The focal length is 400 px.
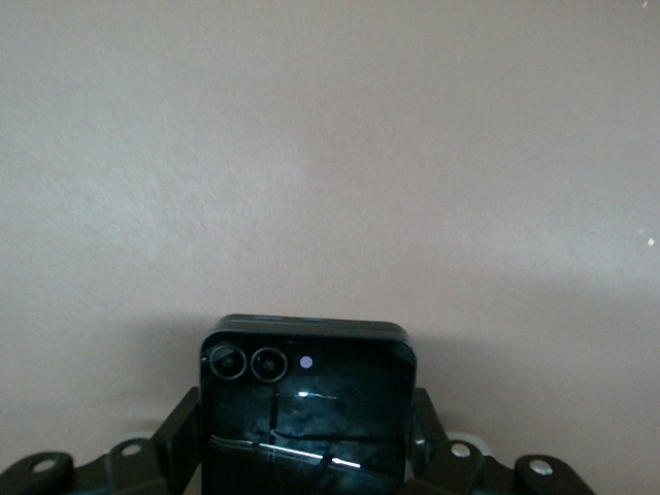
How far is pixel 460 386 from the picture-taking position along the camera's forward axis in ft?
0.615

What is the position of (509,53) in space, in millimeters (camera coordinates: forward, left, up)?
(203, -90, 102)

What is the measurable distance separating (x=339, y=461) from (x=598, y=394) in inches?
5.86

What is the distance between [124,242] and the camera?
16.4 centimetres

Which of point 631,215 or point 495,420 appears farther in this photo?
point 631,215

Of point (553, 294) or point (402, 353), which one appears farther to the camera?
point (553, 294)

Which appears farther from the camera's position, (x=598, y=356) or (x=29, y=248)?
(x=598, y=356)

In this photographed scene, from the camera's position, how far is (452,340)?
0.617 feet

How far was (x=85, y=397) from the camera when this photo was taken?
0.158 m

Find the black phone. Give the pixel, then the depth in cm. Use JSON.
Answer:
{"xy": [307, 413], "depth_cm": 13.1}

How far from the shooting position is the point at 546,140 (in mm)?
204

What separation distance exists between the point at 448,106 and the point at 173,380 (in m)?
0.177

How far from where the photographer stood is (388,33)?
191 mm

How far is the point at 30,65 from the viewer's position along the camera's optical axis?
16.2 centimetres

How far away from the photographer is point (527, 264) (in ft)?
0.649

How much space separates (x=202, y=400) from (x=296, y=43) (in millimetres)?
156

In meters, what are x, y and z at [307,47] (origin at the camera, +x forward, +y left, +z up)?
(0.183, 0.012, 0.094)

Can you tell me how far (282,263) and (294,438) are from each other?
0.238 feet
